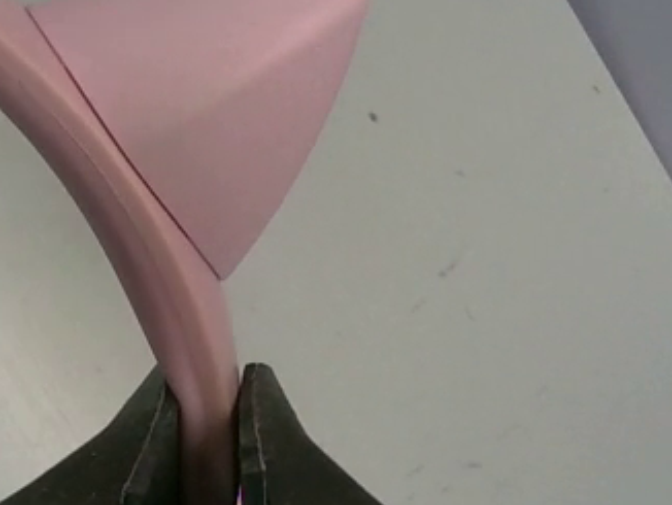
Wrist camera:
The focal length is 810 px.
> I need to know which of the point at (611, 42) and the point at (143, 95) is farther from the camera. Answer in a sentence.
Between the point at (611, 42) and the point at (143, 95), the more distant from the lens is the point at (611, 42).
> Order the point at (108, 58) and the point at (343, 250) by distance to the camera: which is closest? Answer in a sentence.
Of the point at (343, 250) and the point at (108, 58), the one nearer the lens is the point at (108, 58).
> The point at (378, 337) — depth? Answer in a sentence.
From the viewpoint of this photo, the point at (378, 337) is 50.7 centimetres away.
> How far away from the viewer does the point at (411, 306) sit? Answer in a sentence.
From the lens, the point at (411, 306) is about 52.3 centimetres away.
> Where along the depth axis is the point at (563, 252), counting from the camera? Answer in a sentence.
The image puts the point at (563, 252) at a depth of 59.3 centimetres.
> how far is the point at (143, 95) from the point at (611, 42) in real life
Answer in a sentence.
The point at (611, 42) and the point at (143, 95) are 61.2 centimetres apart.
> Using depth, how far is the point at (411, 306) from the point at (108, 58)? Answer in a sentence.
The point at (411, 306) and the point at (108, 58) are 42.8 centimetres apart.
